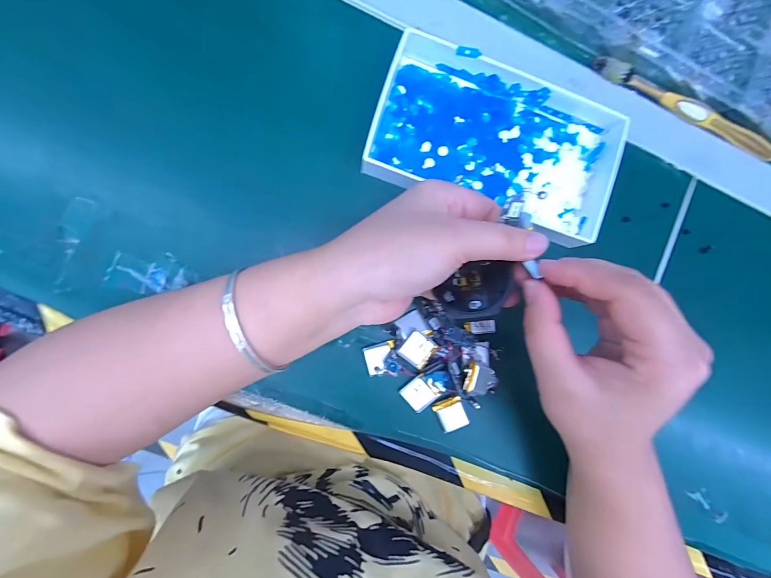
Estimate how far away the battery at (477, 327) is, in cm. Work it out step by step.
Opposite edges: (464, 329), (495, 325)
Physical span ~ 2.3 cm
Apparent span = sqrt((495 - 464)**2 + (329 - 325)**2) = 31 px
Focal length ~ 350 px
Distance from the camera = focal length * physical span / apparent span = 350 * 2.3 / 31 = 26.0 cm
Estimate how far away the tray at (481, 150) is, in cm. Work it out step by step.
Opposite edges: (379, 97), (615, 182)
Physical span ~ 18.5 cm
Apparent span = sqrt((615 - 379)**2 + (182 - 97)**2) = 251 px
Distance from the camera = focal length * physical span / apparent span = 350 * 18.5 / 251 = 25.8 cm
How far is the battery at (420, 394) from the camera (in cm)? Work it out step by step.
Opposite edges: (405, 401), (432, 378)
Physical span ~ 2.6 cm
Apparent span = sqrt((432 - 405)**2 + (401 - 378)**2) = 35 px
Distance from the camera = focal length * physical span / apparent span = 350 * 2.6 / 35 = 26.0 cm
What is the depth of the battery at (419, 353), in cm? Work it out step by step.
Opposite edges: (405, 340), (429, 359)
Physical span ~ 2.2 cm
Apparent span = sqrt((429 - 405)**2 + (359 - 340)**2) = 31 px
Distance from the camera = focal length * physical span / apparent span = 350 * 2.2 / 31 = 24.8 cm
